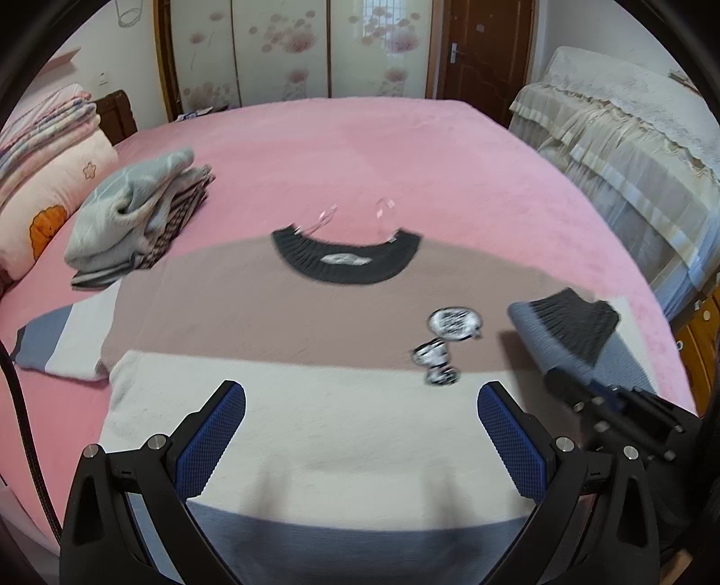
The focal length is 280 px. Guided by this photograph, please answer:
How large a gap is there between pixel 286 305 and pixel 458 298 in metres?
0.175

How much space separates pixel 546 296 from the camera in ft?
0.869

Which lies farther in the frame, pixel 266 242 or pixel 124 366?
pixel 266 242

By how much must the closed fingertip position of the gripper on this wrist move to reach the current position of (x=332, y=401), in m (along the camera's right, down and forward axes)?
(-0.020, 0.040, 0.077)

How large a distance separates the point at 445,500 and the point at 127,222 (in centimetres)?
46.2

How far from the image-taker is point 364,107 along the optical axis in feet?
3.034

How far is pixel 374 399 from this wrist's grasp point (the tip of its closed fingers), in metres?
0.089

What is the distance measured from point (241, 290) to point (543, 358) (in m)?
0.287

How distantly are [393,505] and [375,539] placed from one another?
1.14 inches

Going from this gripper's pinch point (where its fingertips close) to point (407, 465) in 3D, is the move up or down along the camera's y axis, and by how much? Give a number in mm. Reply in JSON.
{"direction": "down", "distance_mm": 82}

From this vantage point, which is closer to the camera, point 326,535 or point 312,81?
point 326,535

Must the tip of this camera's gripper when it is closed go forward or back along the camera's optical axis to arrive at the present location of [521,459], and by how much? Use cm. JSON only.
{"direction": "back", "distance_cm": 6.3}

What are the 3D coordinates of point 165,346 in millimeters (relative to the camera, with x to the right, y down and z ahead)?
(-196, 42, 230)

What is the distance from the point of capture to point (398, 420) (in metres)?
0.198

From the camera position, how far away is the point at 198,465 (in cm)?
6.6

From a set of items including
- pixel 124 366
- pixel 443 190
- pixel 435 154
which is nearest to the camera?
pixel 124 366

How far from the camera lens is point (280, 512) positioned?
14.7cm

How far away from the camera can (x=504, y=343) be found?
0.784 ft

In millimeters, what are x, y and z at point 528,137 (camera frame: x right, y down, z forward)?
(1054, -1037, 1243)

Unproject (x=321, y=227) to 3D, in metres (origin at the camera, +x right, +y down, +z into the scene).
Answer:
(-0.049, -0.103, 0.357)

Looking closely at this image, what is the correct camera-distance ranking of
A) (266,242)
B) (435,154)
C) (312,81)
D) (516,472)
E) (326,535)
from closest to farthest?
(516,472) < (326,535) < (266,242) < (435,154) < (312,81)

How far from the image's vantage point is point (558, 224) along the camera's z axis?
38.1 cm

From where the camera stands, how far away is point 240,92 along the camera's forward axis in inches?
61.13

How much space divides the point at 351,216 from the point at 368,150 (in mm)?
280

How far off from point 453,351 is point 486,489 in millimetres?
126

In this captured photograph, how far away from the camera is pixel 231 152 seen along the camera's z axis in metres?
0.613

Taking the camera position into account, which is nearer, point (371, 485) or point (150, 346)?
point (371, 485)
